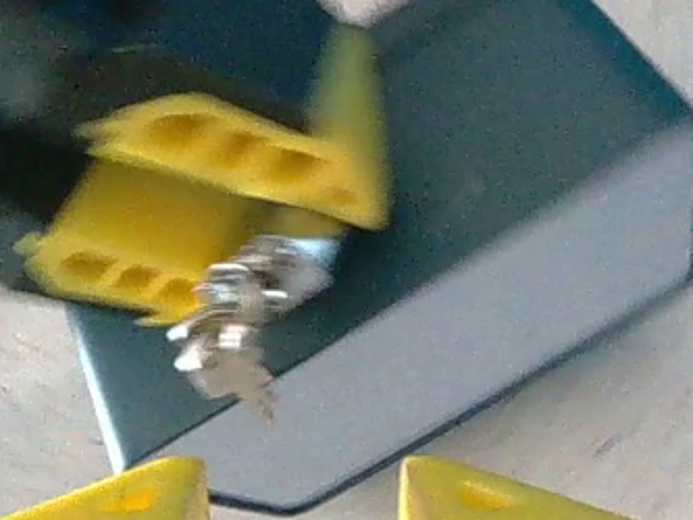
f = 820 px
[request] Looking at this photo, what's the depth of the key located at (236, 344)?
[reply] About 17.7 centimetres
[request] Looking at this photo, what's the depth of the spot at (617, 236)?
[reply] About 21.9 centimetres
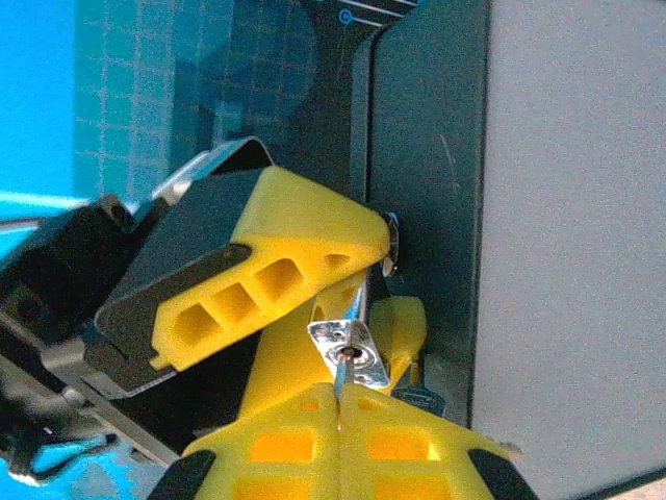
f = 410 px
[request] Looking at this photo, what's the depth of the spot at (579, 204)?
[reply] About 11.2 centimetres
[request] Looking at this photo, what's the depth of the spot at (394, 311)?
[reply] About 12.0 centimetres
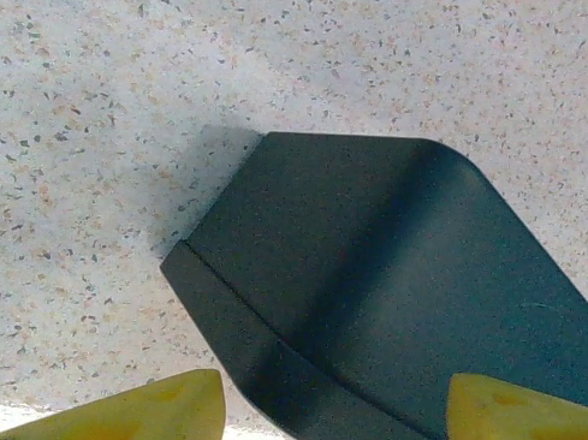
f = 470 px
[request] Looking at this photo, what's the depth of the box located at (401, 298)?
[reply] About 10.5 centimetres
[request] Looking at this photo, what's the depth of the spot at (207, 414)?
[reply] About 8.4 centimetres
